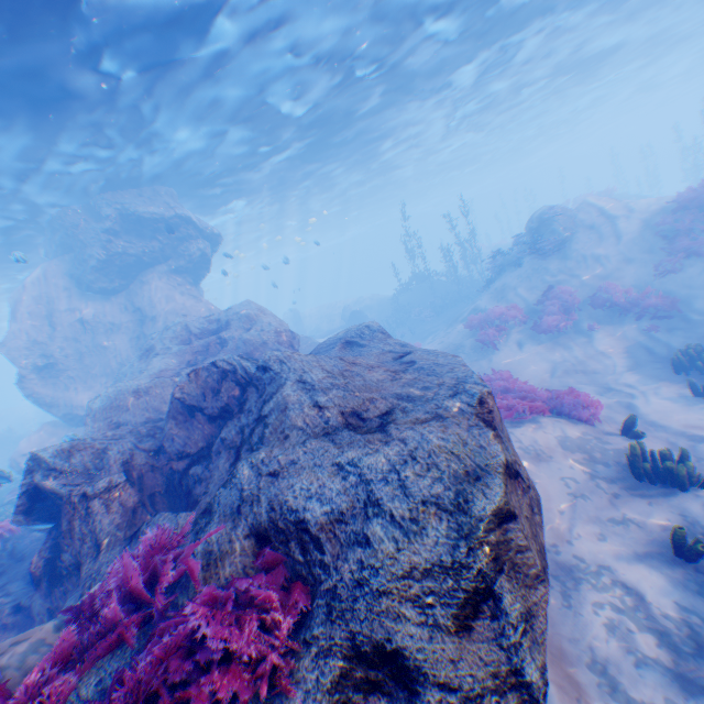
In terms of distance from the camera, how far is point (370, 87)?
16625mm

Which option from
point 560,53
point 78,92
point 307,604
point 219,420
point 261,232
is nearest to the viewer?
point 307,604

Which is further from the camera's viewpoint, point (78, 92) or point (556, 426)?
point (78, 92)

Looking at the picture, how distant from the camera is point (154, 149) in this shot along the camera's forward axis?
1513 centimetres

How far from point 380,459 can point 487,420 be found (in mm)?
1409

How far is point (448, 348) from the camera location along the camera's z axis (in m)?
16.8

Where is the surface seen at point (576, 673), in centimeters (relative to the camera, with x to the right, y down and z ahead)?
(241, 345, 377)

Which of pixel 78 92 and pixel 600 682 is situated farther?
pixel 78 92

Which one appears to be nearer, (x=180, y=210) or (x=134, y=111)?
(x=134, y=111)

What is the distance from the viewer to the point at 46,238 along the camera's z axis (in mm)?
20062

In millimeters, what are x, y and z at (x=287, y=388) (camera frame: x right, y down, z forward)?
(-1005, 576, 5500)

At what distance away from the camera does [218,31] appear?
1027 cm

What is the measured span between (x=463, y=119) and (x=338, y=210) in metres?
19.6

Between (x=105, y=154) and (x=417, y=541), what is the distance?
18.2m

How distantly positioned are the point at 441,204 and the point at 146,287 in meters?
73.8

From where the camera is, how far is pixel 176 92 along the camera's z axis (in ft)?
40.0

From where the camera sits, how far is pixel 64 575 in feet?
17.1

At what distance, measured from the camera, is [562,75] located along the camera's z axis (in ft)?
80.8

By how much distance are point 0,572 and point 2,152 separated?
42.9 feet

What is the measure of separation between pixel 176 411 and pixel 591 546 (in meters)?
7.56

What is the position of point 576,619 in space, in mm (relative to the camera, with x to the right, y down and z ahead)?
(2776, 3305, 4344)

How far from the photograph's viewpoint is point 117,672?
8.18ft

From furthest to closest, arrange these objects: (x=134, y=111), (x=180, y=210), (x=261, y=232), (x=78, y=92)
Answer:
1. (x=261, y=232)
2. (x=180, y=210)
3. (x=134, y=111)
4. (x=78, y=92)
